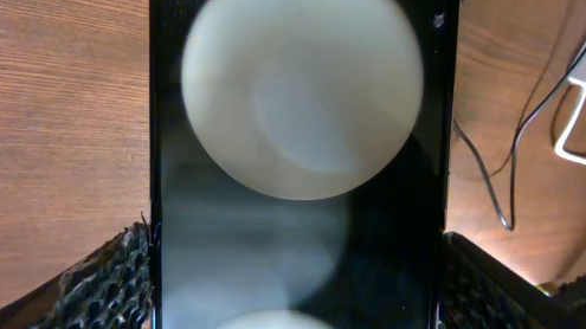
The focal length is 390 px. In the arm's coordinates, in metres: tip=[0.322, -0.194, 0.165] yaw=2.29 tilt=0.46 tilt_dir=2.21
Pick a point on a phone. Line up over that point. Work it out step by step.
Phone: at (310, 256)
Where the gripper would land: (295, 248)
Offset right in the picture ~ 0.004 m
Offset up in the picture ~ -0.003 m
Picture right, in the arm's axes = (cos(yaw), sin(yaw)) = (cos(2.29), sin(2.29)) = (-0.659, 0.752)
Picture up, in the arm's axes = (-sin(yaw), cos(yaw)) = (-0.752, -0.659)
Move = offset right * picture right + offset up * picture up = 0.004 * (-0.659, 0.752) + (-0.003) * (-0.752, -0.659) = (0.000, 0.005) m
New position = tip + move = (0.322, -0.194) + (0.000, 0.005) = (0.322, -0.189) m
Length of the move = sqrt(0.000**2 + 0.005**2) = 0.005 m
Lined up before the move (within 0.02 m)? 0.005 < 0.02, so yes
